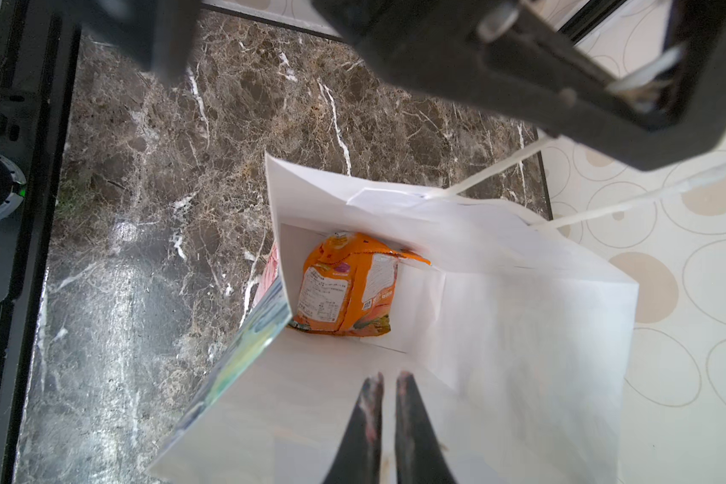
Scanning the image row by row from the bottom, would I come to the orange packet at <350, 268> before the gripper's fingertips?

no

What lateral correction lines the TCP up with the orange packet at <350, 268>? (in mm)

37 millimetres to the left

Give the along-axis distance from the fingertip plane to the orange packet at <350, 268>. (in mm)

191 millimetres

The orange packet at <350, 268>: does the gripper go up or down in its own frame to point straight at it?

down

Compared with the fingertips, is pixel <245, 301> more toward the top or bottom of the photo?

top

